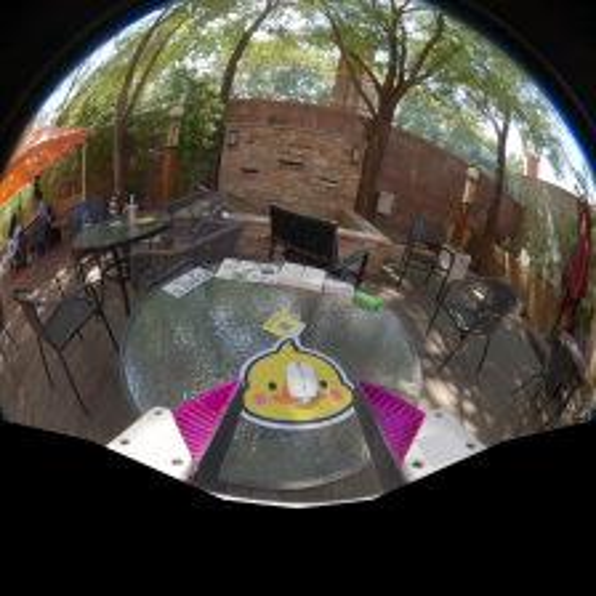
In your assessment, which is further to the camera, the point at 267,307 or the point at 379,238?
the point at 379,238

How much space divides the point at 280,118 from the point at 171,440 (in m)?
4.656

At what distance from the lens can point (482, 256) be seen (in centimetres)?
397.9

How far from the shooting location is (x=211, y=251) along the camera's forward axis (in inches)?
40.22

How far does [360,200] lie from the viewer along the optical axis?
13.241 feet

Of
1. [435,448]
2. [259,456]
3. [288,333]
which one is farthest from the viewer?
[288,333]

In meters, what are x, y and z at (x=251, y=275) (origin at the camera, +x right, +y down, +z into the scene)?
(-0.162, -0.076, 0.792)

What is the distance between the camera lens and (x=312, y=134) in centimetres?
340.0

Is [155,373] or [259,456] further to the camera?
[155,373]

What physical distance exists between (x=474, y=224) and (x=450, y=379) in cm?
472.9

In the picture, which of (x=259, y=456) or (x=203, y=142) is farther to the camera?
(x=203, y=142)

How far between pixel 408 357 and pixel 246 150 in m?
4.249

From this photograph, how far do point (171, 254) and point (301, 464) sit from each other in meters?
0.939

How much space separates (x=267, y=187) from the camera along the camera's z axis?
12.874ft

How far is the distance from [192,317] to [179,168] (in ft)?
11.958

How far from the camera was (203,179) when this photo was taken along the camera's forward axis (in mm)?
3356

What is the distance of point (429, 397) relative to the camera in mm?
1303

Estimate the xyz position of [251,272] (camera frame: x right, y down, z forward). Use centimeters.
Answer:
(-16.6, -8.7, 80.9)

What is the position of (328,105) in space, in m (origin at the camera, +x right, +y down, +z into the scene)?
(0.562, -3.579, 3.174)

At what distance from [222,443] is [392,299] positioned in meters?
2.553

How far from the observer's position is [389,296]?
8.068 feet

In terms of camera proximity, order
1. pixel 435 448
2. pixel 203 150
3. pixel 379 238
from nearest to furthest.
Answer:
pixel 435 448, pixel 379 238, pixel 203 150

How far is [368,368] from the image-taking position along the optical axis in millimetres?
513
